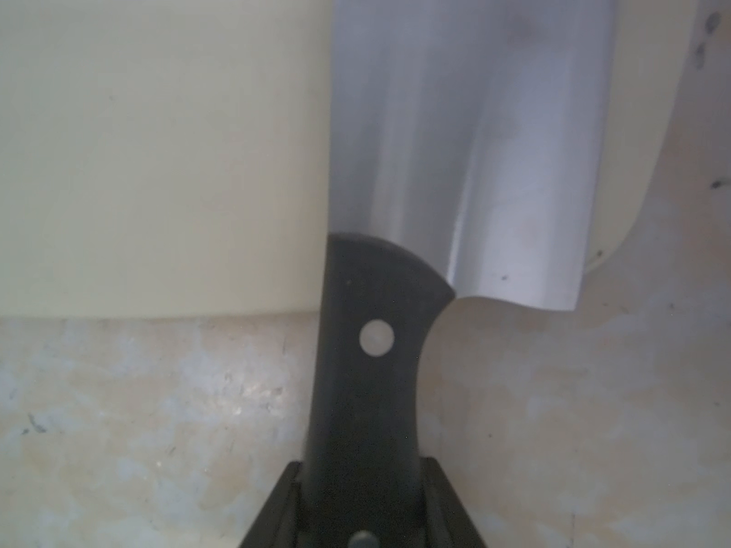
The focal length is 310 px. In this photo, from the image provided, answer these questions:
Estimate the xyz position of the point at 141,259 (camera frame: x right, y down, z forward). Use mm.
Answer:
(-65, -4, 87)

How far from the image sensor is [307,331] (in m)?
0.089

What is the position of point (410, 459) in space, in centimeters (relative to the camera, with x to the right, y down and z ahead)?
(1.1, 4.2, 7.3)

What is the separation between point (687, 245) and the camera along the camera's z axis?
8.4 cm

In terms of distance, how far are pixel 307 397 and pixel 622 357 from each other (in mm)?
91

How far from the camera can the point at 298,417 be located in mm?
92

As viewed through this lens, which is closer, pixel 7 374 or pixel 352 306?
pixel 352 306

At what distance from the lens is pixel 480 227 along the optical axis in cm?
8.2

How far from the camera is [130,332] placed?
3.59 inches

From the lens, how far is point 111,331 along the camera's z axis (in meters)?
0.091

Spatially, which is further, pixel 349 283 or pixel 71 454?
pixel 71 454

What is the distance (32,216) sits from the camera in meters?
0.086

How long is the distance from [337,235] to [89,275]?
0.077m

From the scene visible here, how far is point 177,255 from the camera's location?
87 millimetres

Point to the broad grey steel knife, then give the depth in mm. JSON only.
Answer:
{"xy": [468, 141], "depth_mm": 81}

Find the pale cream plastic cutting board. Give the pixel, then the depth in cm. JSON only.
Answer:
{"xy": [112, 165], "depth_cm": 8.4}

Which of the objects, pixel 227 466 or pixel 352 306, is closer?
pixel 352 306

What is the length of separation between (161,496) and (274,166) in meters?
0.105

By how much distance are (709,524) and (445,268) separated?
4.32 inches
